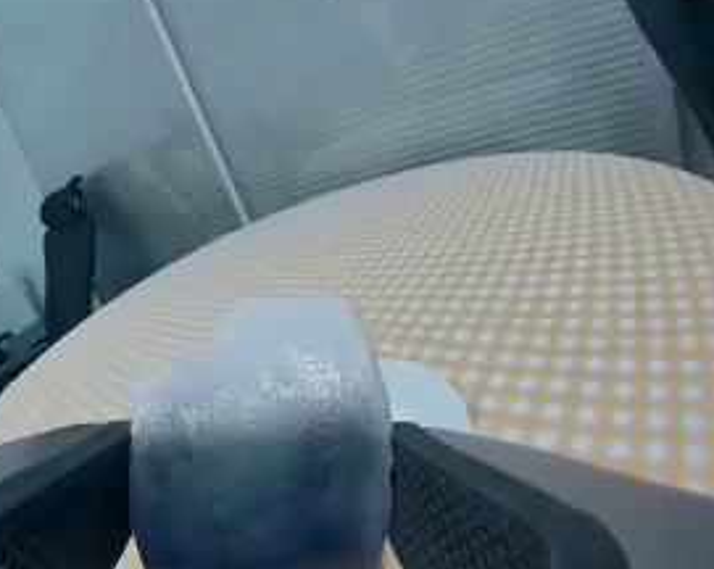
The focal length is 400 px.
What's the z-distance of the spot at pixel x=393, y=164 from the camera (centimetres)?
Answer: About 93.9 centimetres
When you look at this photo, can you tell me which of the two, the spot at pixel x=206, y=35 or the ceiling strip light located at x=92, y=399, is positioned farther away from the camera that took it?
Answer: Can't see any ceiling strip light
